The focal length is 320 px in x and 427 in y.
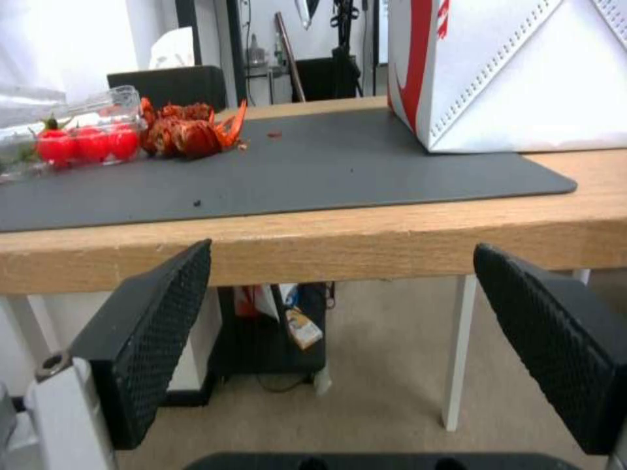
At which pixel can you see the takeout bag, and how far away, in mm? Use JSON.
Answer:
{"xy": [523, 71], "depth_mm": 263}

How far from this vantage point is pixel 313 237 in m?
0.177

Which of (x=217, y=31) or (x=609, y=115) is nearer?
(x=609, y=115)

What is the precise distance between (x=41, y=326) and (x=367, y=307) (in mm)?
1203

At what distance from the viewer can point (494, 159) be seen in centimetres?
26.4

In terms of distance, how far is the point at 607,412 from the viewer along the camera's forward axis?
0.070 meters

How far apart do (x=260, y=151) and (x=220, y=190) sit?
0.111 m

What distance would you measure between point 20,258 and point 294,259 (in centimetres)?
16.8

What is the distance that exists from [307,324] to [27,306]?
883 millimetres

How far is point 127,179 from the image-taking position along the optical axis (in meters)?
0.296

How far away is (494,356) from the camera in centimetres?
117.8

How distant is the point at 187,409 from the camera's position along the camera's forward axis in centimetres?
109.3

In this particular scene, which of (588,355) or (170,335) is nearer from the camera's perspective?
(588,355)

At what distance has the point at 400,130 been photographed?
39.0 centimetres

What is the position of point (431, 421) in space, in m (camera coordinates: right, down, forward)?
(0.371, 0.441, 1.007)

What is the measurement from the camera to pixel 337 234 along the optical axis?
0.578ft

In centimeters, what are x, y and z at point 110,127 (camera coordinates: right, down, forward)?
(-21.9, -8.8, 33.6)

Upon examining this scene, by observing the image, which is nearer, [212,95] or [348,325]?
[212,95]
